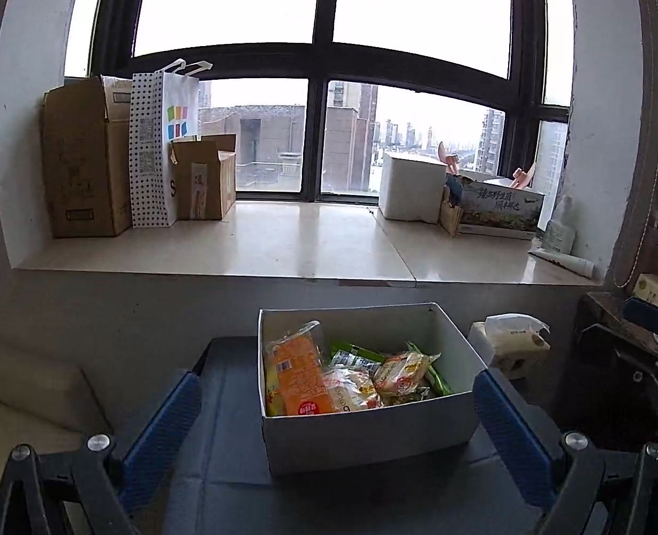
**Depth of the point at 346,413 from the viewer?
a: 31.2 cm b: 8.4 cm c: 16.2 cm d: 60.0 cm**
a

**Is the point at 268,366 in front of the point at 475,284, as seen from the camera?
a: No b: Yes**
b

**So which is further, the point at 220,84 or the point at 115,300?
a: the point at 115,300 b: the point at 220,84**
b

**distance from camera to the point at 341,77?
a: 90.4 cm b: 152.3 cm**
a

